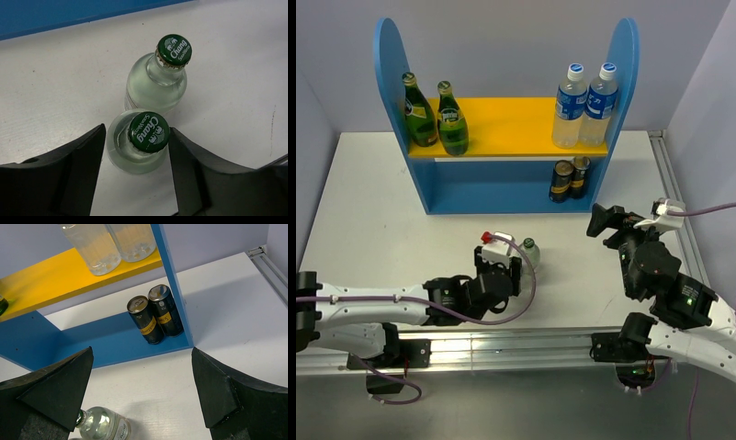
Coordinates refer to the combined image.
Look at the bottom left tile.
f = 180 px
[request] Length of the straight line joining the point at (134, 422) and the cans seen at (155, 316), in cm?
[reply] about 26 centimetres
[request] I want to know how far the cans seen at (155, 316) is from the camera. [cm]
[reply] about 45 centimetres
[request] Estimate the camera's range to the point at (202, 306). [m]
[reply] about 0.55 metres
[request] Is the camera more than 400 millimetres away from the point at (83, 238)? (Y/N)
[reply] N
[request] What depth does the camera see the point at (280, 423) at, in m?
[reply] about 0.05 metres
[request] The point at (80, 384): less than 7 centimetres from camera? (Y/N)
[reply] N
